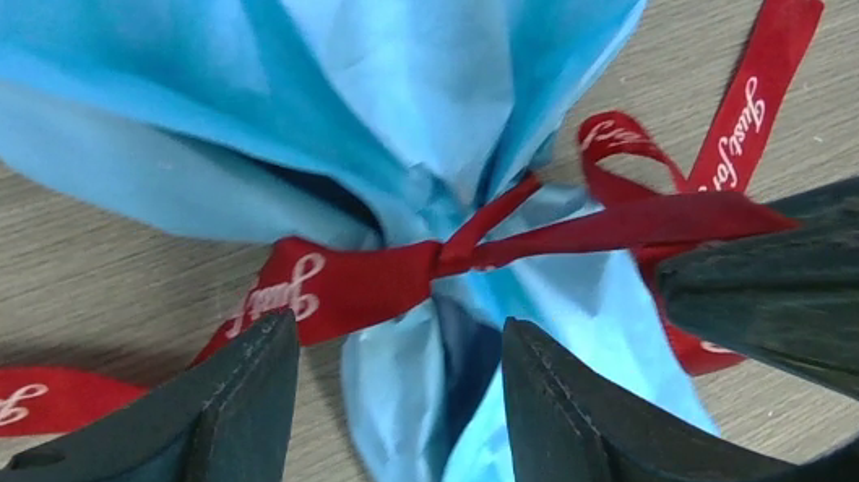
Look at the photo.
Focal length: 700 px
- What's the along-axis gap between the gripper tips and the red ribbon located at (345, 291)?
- I'd say 14 mm.
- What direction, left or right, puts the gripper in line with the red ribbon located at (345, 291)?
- Left, I think.
